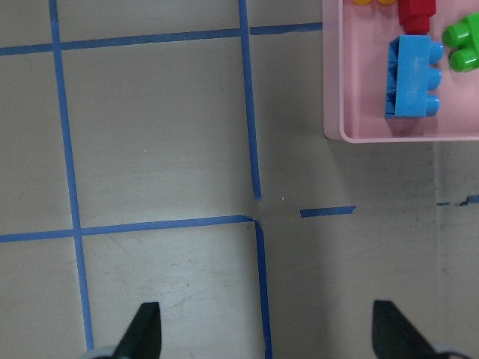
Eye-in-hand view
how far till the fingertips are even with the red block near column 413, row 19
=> 28.9 cm.
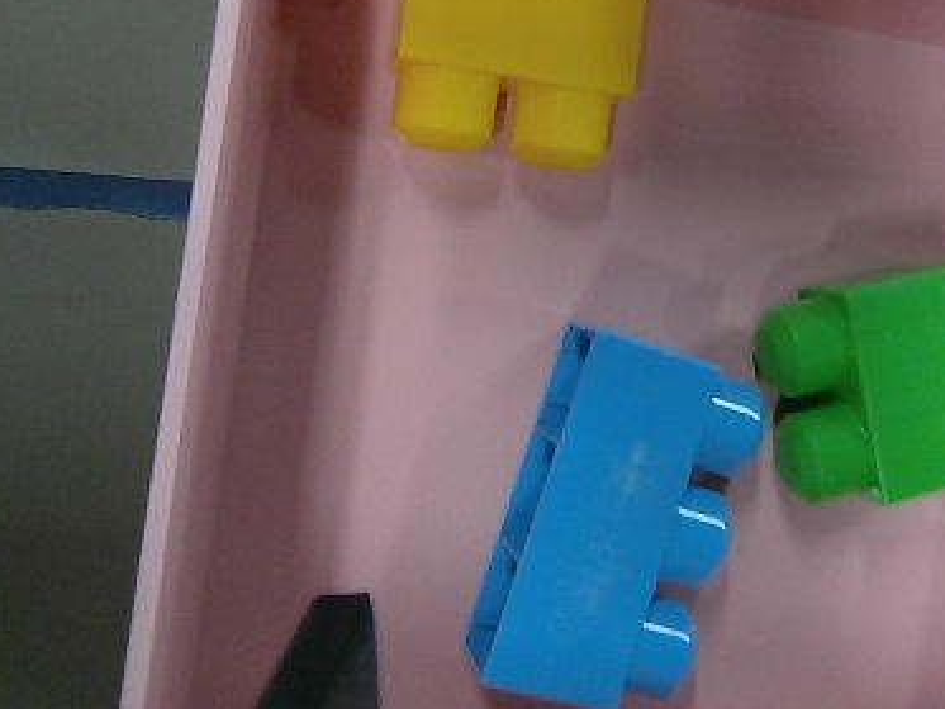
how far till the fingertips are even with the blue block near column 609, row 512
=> 14.7 cm.
